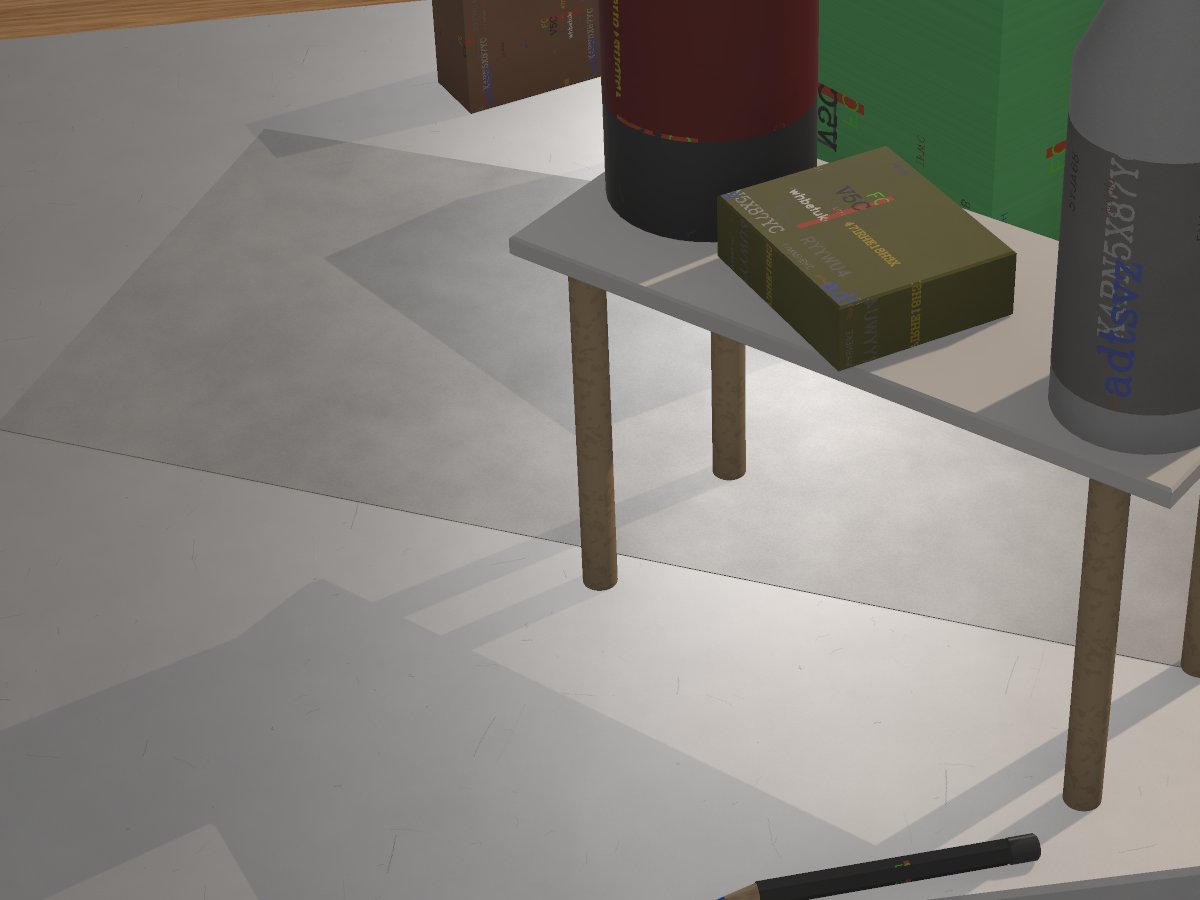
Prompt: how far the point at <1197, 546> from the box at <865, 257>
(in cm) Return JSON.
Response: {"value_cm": 16.7}

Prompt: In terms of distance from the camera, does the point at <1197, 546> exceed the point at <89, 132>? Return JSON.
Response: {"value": false}

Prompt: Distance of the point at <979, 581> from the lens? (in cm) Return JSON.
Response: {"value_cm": 107.0}

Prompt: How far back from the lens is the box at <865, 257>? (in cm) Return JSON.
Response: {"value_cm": 93.0}

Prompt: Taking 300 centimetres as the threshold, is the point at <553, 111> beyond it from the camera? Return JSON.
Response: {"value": false}

